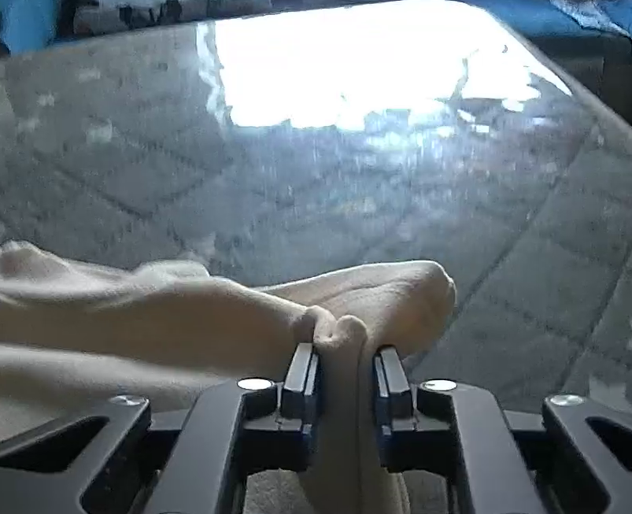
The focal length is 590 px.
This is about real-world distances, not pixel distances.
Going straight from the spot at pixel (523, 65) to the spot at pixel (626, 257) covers 24 cm.
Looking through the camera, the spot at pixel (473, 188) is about 30 cm away.
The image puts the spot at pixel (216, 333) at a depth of 17 cm.
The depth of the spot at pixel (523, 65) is 43 cm.
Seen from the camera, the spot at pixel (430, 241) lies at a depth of 27 cm.
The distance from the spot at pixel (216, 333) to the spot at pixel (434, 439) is 9 cm.
